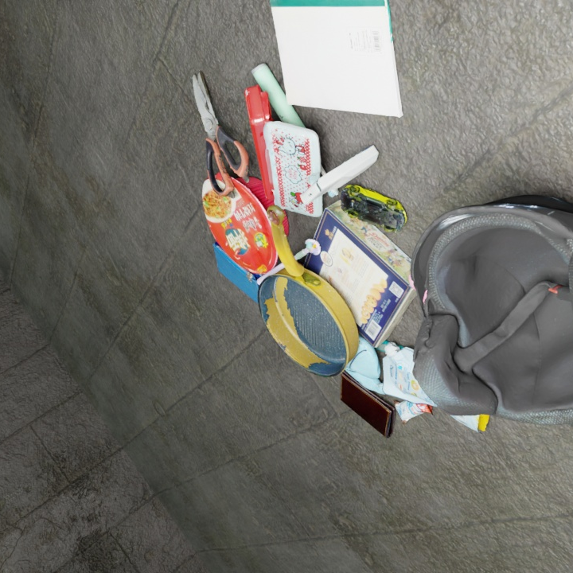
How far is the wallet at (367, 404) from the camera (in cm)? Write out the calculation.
Edges: (341, 382), (392, 425)
True size: about 12.4 cm
Size in the image = sqrt((392 - 341)^2 + (425 - 382)^2) = 67 px
Focal length: about 730 px
Depth = focal length * true size / size in the image = 730 * 12.4 / 67 = 135.1 cm
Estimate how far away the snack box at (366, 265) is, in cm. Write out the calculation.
Edges: (316, 231), (404, 313)
True size: about 18.9 cm
Size in the image = sqrt((404 - 316)^2 + (313 - 231)^2) = 120 px
Depth = focal length * true size / size in the image = 730 * 18.9 / 120 = 115.0 cm
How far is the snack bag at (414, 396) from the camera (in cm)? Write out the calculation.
Edges: (383, 344), (483, 431)
True size: about 21.0 cm
Size in the image = sqrt((483 - 383)^2 + (431 - 344)^2) = 133 px
Depth = focal length * true size / size in the image = 730 * 21.0 / 133 = 115.3 cm
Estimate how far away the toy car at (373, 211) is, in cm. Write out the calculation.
Edges: (340, 192), (406, 222)
True size: about 10.4 cm
Size in the image = sqrt((406 - 340)^2 + (222 - 192)^2) = 72 px
Depth = focal length * true size / size in the image = 730 * 10.4 / 72 = 105.4 cm
